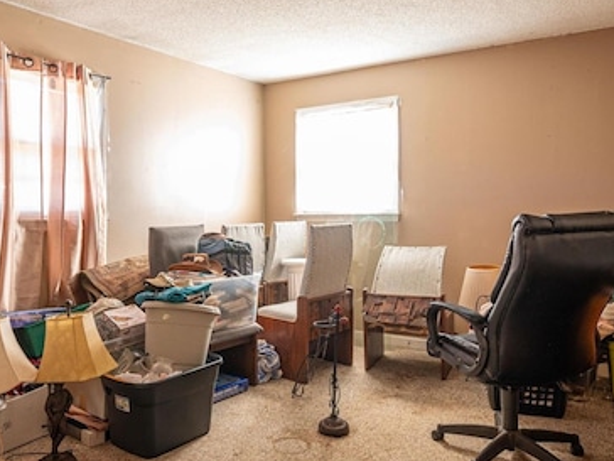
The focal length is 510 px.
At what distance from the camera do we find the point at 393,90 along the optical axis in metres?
4.63

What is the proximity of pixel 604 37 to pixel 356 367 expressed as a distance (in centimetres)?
302

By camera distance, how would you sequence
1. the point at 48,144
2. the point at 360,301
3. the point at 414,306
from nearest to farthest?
1. the point at 48,144
2. the point at 414,306
3. the point at 360,301

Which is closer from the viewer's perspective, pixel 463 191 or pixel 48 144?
pixel 48 144

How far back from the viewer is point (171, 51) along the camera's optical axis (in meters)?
4.15

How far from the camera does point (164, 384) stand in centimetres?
247

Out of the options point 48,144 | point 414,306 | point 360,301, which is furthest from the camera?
point 360,301

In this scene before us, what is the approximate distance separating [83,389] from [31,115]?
1722mm

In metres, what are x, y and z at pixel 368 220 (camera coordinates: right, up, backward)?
(0.56, 0.10, -4.79)

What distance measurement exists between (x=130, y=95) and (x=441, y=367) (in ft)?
10.1

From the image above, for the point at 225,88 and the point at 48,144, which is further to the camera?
the point at 225,88

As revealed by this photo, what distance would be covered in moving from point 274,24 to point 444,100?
1.68m

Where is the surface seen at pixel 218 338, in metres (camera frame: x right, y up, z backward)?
(-0.55, -0.65, -3.16)

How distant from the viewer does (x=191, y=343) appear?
2734 millimetres

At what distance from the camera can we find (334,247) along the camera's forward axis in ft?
11.7

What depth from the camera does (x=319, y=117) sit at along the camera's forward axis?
5.04 metres

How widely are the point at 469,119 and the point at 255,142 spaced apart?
211cm

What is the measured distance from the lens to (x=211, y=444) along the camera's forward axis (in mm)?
2619

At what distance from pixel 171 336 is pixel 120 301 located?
0.82 metres

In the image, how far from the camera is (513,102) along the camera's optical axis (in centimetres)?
412

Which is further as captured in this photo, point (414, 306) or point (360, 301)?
point (360, 301)

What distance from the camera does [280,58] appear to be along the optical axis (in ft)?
14.4

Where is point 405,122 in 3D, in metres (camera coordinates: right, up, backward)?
(0.87, 0.97, -4.58)
